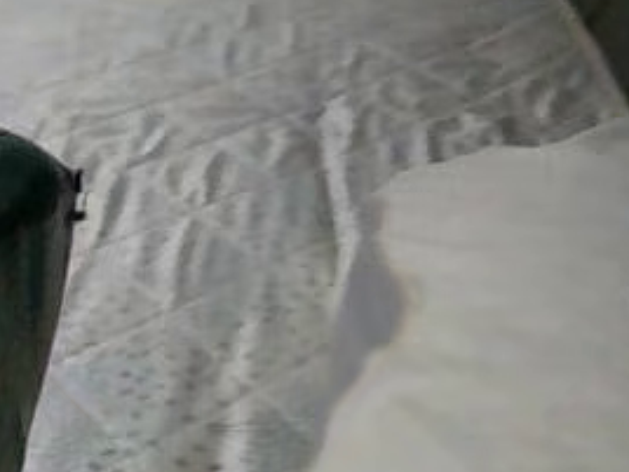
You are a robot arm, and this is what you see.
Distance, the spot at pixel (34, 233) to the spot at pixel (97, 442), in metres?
Roughly 0.539 metres in a straight line.
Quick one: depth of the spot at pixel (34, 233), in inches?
Maybe 3.4 inches.
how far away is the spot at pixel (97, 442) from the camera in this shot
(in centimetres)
Somewhere near 59.9 centimetres.
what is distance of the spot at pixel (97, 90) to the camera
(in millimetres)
The spot at pixel (97, 90) sits about 971 millimetres away.
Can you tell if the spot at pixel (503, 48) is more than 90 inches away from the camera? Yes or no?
No.
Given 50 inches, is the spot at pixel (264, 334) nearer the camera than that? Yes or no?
Yes.
